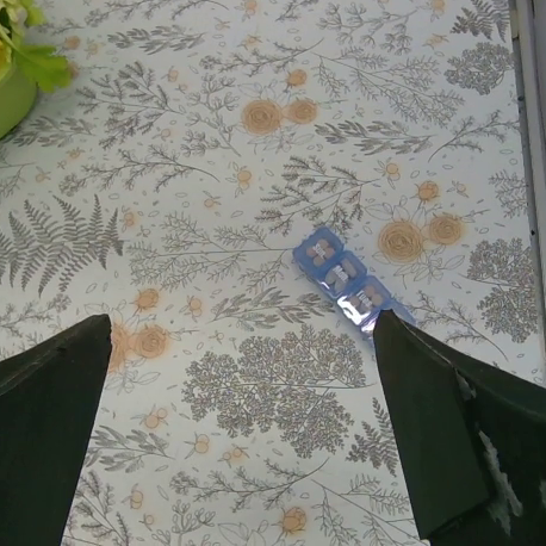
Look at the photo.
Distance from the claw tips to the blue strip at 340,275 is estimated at 25.6 cm.
